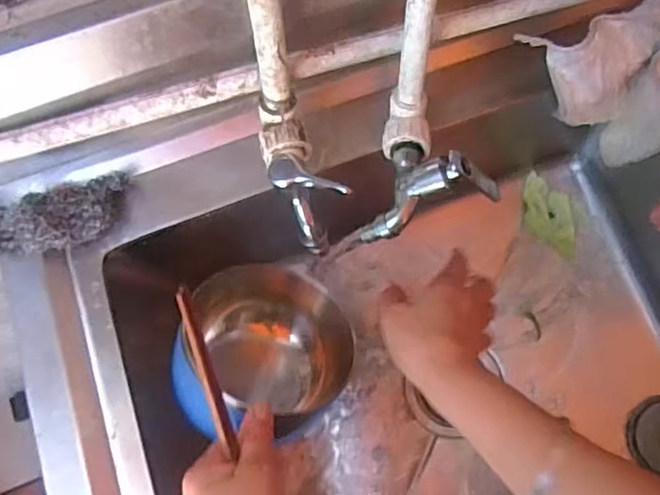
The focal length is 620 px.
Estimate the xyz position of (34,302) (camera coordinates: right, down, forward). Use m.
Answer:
(-0.237, 0.044, 0.538)

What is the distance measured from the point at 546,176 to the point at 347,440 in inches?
15.23

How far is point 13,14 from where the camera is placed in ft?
1.584

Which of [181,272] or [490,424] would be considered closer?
[490,424]

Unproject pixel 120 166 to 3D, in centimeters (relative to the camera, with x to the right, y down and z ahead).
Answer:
(-17.9, -7.1, 56.1)

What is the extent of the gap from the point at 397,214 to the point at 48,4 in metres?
0.303

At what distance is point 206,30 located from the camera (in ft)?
1.517

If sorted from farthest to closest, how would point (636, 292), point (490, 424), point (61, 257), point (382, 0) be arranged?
point (636, 292) > point (61, 257) > point (382, 0) > point (490, 424)

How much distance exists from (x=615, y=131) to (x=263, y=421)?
16.38 inches

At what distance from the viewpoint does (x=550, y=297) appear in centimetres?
68.9

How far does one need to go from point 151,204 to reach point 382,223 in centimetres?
21.0

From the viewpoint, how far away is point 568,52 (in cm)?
44.9

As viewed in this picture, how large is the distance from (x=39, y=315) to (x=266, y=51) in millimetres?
291

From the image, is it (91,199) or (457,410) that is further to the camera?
(91,199)

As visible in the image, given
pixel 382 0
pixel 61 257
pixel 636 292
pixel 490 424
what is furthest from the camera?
pixel 636 292

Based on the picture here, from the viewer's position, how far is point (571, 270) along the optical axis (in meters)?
0.693

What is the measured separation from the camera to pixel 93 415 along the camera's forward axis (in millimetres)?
515

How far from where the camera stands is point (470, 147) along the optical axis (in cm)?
73.0

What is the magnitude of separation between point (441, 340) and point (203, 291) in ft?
0.712

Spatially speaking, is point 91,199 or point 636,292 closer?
point 91,199

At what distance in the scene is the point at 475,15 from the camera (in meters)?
0.485

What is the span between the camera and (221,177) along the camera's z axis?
560 mm

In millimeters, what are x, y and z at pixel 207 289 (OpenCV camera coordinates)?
(-102, 36, 544)
